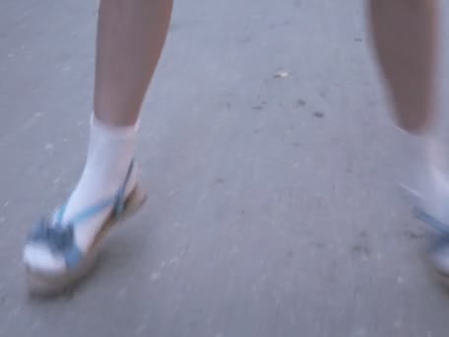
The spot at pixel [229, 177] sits one hundred fifty-five centimetres from the camera.
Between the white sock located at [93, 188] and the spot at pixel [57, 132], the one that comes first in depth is the white sock located at [93, 188].
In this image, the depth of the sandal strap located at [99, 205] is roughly one hundred thirty-one centimetres.
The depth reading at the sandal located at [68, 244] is one hundred twenty-eight centimetres.
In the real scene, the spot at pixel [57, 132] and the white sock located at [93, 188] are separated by forty centimetres, point to point.
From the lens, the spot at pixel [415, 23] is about one hundred twenty-eight centimetres away.
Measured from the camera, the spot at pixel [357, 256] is one hundred thirty-eight centimetres away.
